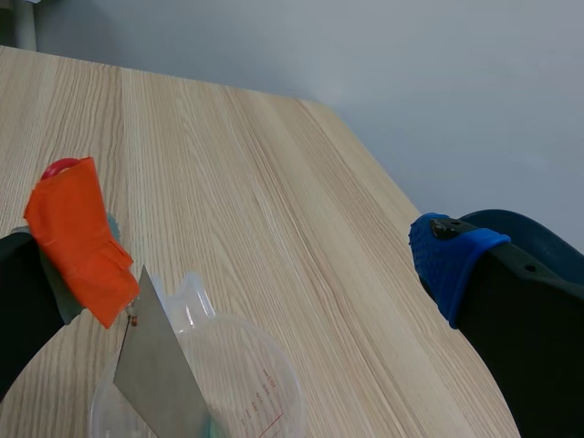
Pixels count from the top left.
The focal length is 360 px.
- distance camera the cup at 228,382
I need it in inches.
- It's about 8.9 in away.
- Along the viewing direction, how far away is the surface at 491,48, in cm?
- Roughly 59.4 cm.
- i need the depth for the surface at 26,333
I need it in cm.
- Its depth is about 8.3 cm.
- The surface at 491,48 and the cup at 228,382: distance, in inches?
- Roughly 25.6 in.
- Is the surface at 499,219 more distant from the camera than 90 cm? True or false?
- False
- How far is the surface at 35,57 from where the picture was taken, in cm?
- Close to 48.8 cm.
